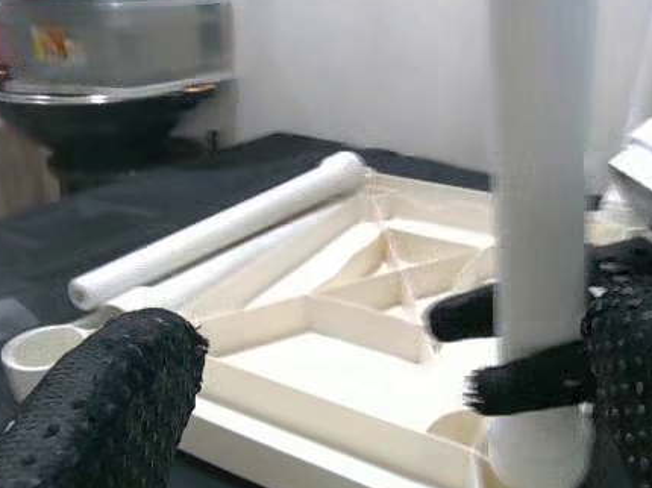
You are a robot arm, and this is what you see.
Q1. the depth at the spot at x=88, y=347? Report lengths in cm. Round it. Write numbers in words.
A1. Eight centimetres.

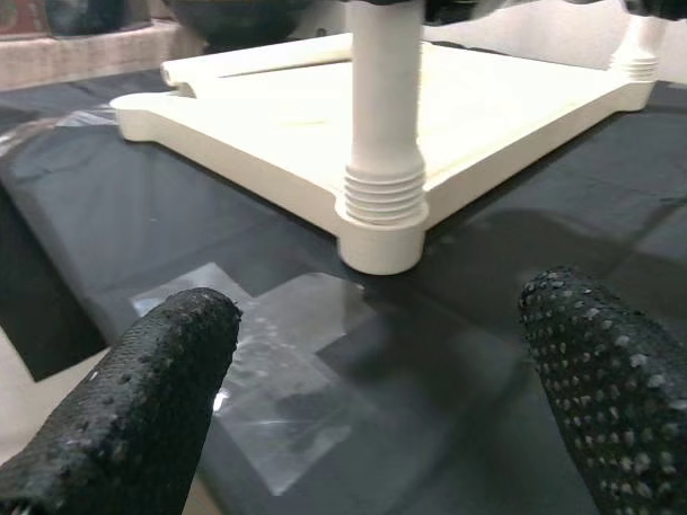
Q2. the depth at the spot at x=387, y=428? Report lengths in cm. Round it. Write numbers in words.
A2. Eighteen centimetres.

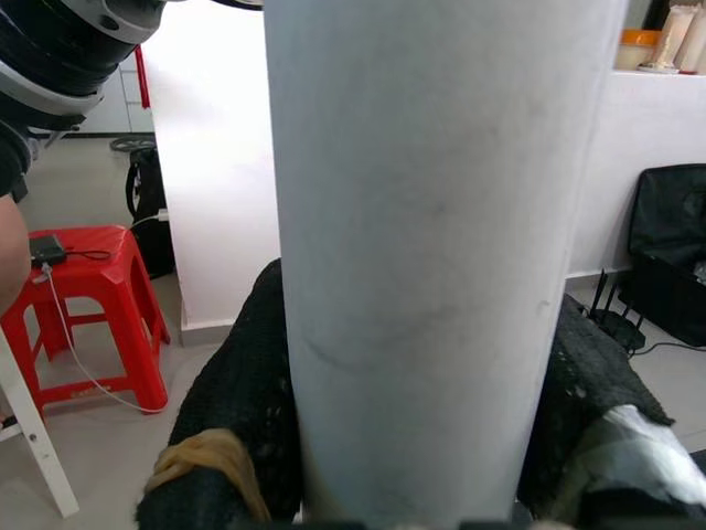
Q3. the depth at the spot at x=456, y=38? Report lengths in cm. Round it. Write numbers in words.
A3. Five centimetres.

